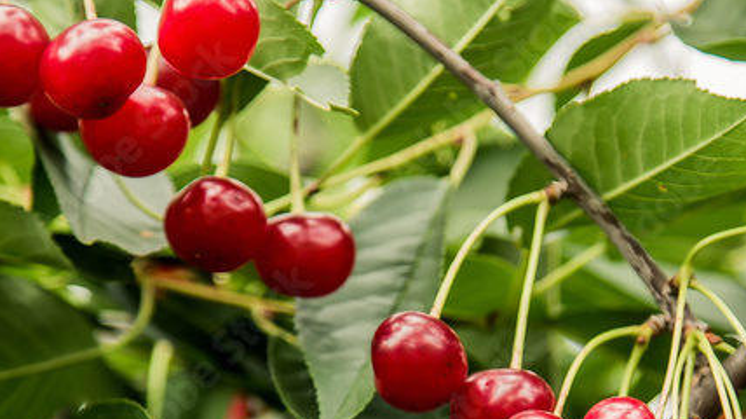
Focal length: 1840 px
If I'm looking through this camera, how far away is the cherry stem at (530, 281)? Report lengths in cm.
39.7 cm
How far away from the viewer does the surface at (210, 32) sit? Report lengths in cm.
37.4 cm
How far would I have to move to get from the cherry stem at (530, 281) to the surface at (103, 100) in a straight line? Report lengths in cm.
9.6 cm
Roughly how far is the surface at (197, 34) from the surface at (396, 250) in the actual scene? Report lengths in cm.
7.3 cm
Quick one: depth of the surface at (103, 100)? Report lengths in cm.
37.8 cm
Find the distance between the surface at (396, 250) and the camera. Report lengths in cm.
42.5 cm
